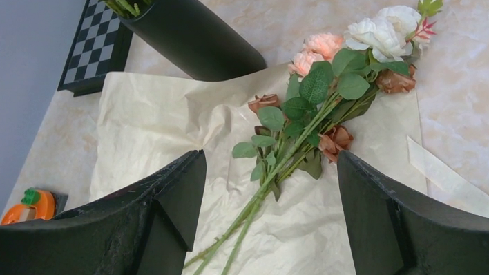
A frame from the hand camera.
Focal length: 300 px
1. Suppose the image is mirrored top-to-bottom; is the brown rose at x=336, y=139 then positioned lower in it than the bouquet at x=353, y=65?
No.
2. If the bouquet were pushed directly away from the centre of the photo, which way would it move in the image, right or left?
Right.
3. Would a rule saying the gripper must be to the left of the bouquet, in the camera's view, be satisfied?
Yes.
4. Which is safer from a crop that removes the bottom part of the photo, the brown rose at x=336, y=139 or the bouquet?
The bouquet.
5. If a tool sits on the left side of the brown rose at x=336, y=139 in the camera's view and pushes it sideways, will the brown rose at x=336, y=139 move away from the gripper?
Yes.
